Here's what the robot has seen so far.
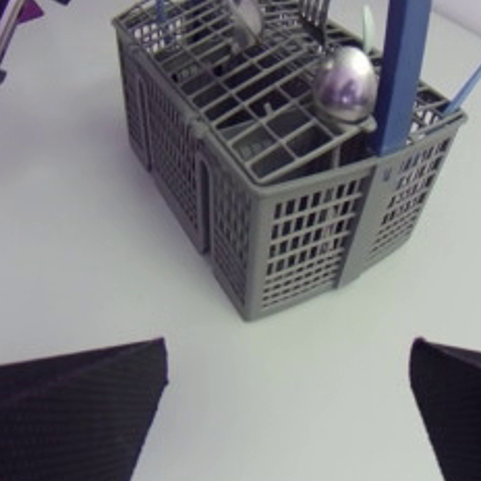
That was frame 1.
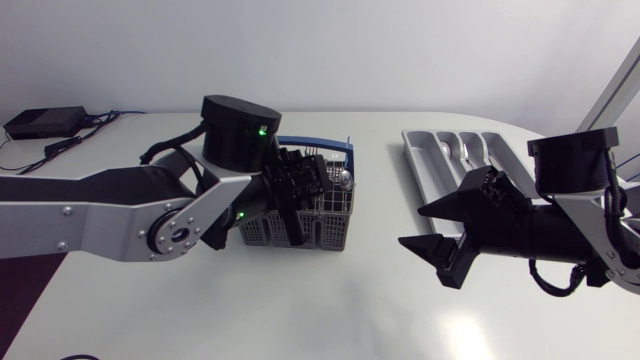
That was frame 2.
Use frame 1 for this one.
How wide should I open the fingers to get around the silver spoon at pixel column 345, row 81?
28 mm
